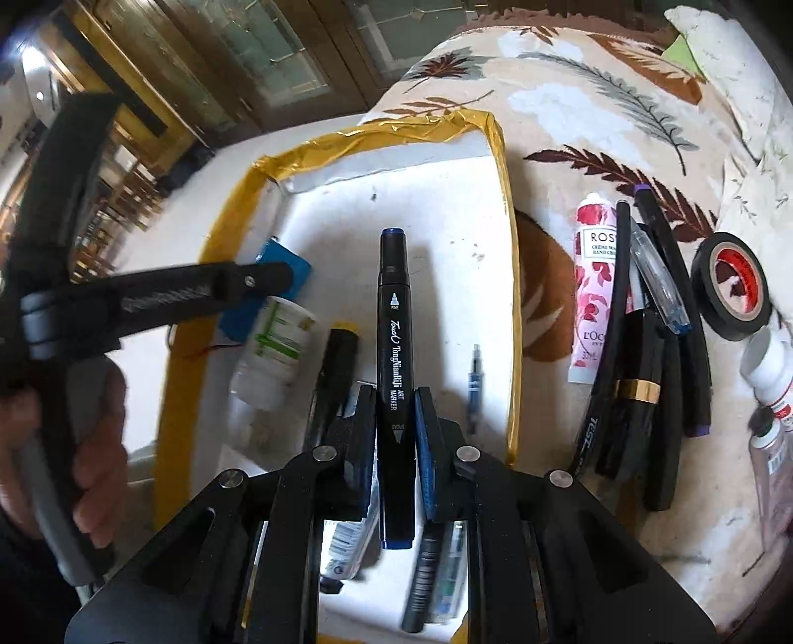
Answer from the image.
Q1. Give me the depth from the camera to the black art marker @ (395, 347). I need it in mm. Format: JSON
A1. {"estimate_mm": 121}

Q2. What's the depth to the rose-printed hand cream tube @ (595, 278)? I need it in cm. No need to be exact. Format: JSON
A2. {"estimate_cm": 12}

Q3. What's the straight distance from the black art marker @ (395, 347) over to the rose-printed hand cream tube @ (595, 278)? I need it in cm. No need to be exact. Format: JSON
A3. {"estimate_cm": 10}

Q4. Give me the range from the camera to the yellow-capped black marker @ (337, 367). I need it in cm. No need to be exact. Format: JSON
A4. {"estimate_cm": 15}

